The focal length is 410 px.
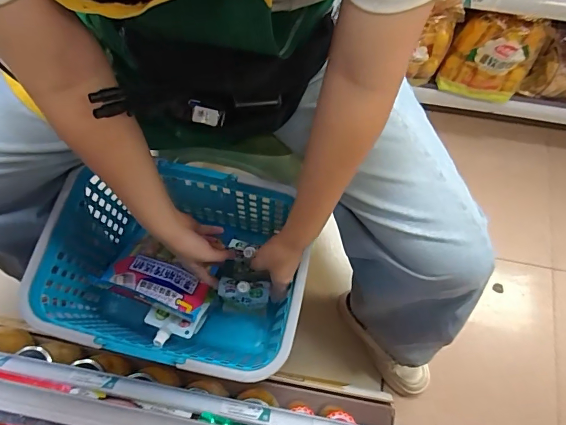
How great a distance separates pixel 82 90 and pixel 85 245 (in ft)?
1.228

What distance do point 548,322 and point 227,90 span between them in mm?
957

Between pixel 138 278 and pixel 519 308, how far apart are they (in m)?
0.924

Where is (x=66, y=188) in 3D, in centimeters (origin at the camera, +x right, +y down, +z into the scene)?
(-32.9, -3.6, 61.5)

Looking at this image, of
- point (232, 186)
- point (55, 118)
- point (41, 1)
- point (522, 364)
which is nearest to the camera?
point (41, 1)

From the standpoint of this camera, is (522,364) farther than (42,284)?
Yes

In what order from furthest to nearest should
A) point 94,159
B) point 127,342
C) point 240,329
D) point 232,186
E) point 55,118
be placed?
point 240,329, point 232,186, point 127,342, point 94,159, point 55,118

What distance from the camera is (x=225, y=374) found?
0.542 m

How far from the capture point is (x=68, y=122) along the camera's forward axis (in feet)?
1.287

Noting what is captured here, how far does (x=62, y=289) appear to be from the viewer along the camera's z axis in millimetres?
637

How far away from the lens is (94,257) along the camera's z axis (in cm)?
70.7

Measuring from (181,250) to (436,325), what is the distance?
0.400 metres

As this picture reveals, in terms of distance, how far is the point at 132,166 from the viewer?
461mm

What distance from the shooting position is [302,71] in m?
0.456

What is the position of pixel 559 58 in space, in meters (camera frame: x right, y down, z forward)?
(0.622, -0.347, 0.939)

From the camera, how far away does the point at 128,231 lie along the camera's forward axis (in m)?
0.815

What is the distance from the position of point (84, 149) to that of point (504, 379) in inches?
41.55

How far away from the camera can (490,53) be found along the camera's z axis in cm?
90.2

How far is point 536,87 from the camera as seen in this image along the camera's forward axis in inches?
39.44

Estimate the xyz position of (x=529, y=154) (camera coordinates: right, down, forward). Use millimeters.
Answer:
(683, -160, 1159)

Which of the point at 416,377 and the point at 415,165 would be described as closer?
the point at 415,165

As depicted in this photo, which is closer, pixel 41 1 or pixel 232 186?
pixel 41 1

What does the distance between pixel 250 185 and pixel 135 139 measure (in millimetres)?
220
